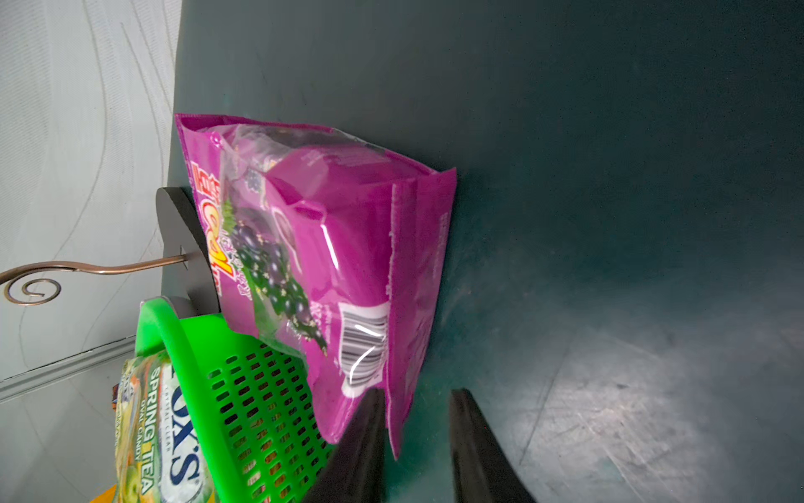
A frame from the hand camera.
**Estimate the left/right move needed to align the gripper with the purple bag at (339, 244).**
left 1.0 inches

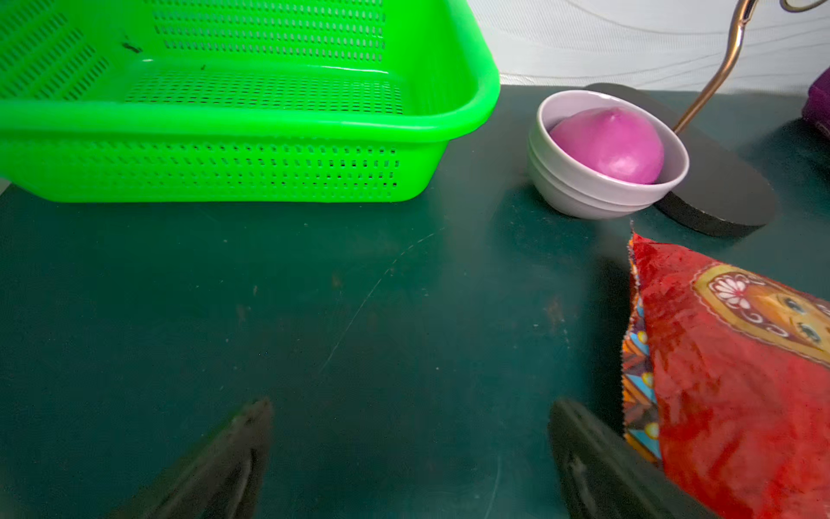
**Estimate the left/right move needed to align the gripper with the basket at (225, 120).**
left 4.0 inches

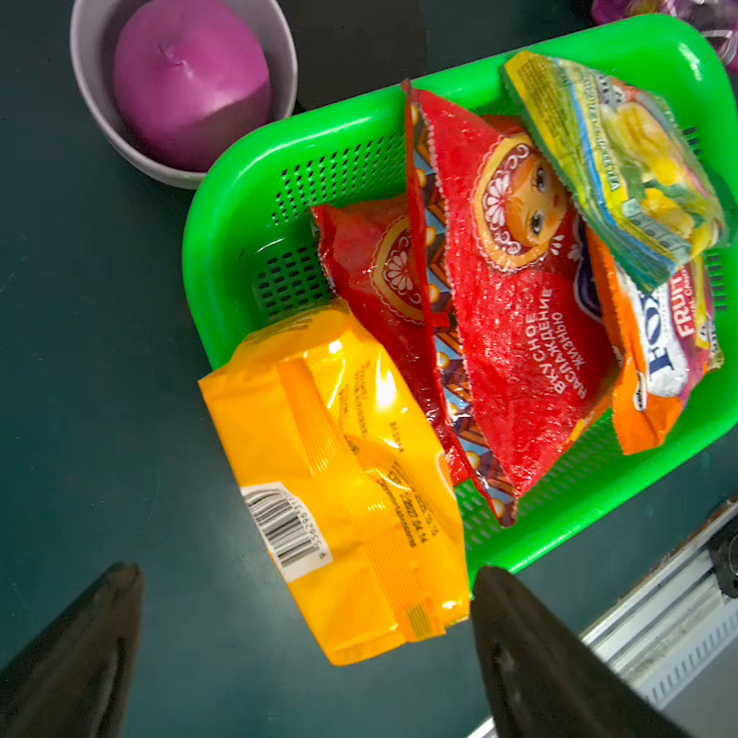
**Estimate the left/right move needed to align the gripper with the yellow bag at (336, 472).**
right 0.4 inches

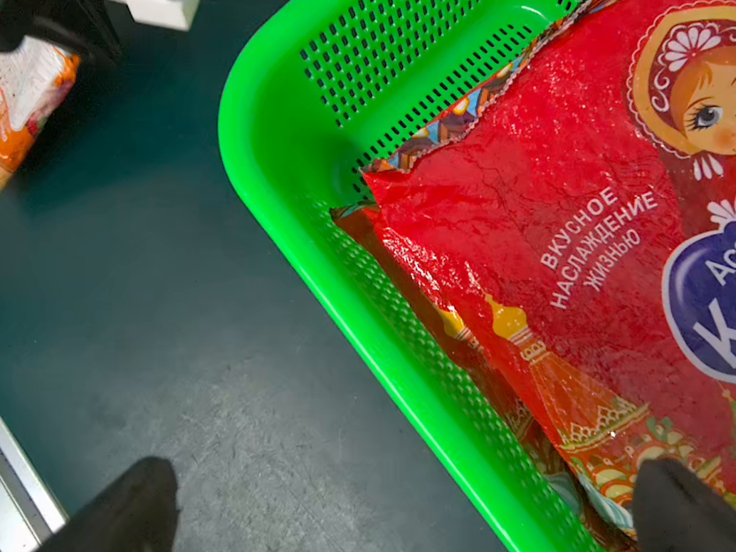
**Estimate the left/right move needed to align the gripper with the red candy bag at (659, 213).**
right 4.7 inches

